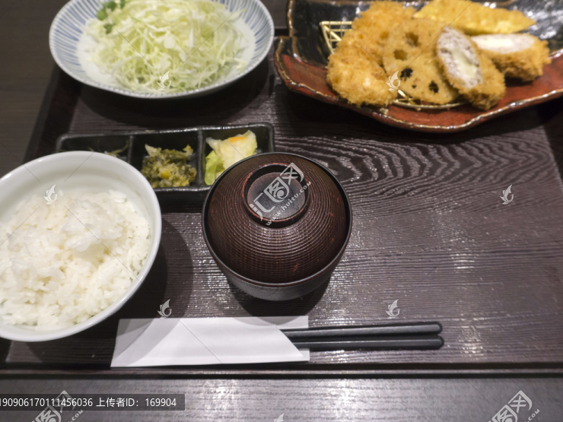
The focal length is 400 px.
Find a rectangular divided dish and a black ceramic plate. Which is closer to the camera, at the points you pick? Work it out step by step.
Rectangular divided dish: at (172, 144), depth ≈ 29.1 cm
Black ceramic plate: at (518, 96), depth ≈ 32.5 cm
Depths: 29.1 < 32.5
Answer: rectangular divided dish
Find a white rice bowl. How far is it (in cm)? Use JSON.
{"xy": [55, 247], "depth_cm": 22.6}
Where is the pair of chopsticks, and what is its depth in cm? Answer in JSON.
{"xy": [369, 337], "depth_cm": 23.4}
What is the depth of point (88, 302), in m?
0.22
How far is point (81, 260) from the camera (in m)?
0.23
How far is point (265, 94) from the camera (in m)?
0.33
